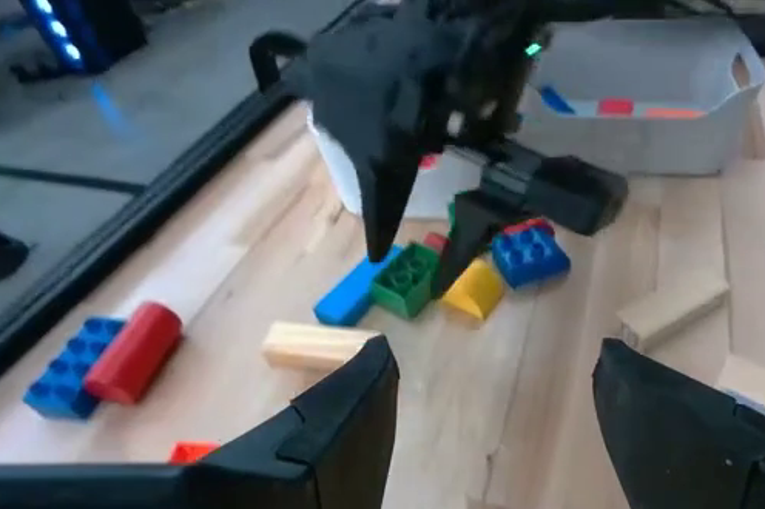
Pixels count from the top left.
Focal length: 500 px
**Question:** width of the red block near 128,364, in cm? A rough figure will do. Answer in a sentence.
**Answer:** The physical width of the red block near 128,364 comes out to 3 cm.

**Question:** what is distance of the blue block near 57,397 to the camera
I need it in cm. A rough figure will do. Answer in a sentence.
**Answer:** The blue block near 57,397 has a depth from the camera of 29 cm.

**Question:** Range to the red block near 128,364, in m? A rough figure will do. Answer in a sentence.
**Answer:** The red block near 128,364 is at a depth of 0.30 m.

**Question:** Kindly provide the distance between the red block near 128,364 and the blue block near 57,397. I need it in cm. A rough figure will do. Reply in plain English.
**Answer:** Straight-line distance, the red block near 128,364 to the blue block near 57,397: 4 cm.

